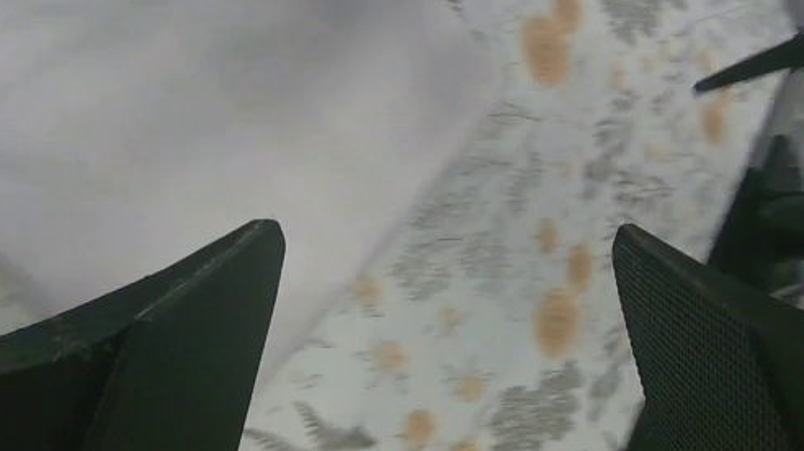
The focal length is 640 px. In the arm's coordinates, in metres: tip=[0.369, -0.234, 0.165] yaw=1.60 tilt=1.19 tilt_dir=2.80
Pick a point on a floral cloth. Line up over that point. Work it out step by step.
Floral cloth: pixel (458, 406)
Going straight down, the gripper lands at: (202, 246)
Error right in the picture ≈ 0.141 m
Error up in the picture ≈ -0.081 m
Picture right, in the arm's axes = (cos(yaw), sin(yaw)) = (cos(1.60), sin(1.60)) = (-0.029, 1.000)
Picture up, in the arm's axes = (-sin(yaw), cos(yaw)) = (-1.000, -0.029)
Move = error right × picture right + error up × picture up = 0.141 × (-0.029, 1.000) + (-0.081) × (-1.000, -0.029) = (0.077, 0.143) m
New position = tip + move = (0.369, -0.234) + (0.077, 0.143) = (0.446, -0.091) m
Length of the move = √(0.077² + 0.143²) = 0.162 m
Lined up to begin with (within 0.02 m)? 0.162 ≥ 0.02, so no
